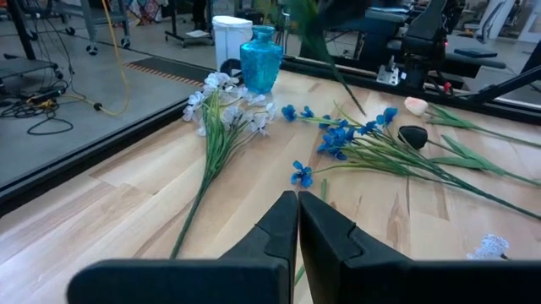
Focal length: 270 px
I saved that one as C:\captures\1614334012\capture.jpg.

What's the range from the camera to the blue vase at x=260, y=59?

The blue vase at x=260, y=59 sits about 54.3 centimeters away.

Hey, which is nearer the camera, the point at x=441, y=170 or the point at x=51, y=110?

Looks like the point at x=441, y=170.

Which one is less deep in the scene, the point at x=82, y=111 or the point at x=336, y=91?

Looks like the point at x=336, y=91.

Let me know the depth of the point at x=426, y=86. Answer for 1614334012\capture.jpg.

Approximately 68.3 centimeters.

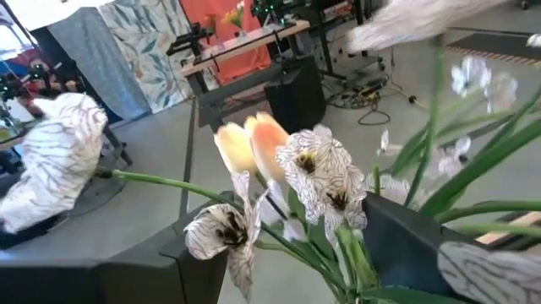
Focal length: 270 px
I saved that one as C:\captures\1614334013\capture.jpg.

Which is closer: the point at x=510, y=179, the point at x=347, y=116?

The point at x=510, y=179 is in front.

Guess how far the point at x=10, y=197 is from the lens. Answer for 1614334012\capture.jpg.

The depth is 25.5 centimeters.

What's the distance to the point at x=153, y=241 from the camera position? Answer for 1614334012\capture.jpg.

Estimated at 24.5 centimeters.

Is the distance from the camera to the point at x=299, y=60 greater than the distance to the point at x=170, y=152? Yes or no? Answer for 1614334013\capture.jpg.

No.

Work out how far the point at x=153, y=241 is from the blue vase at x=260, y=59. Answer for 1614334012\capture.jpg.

approx 40.9 centimeters

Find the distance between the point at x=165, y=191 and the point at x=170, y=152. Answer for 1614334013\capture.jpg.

approx 79.5 centimeters

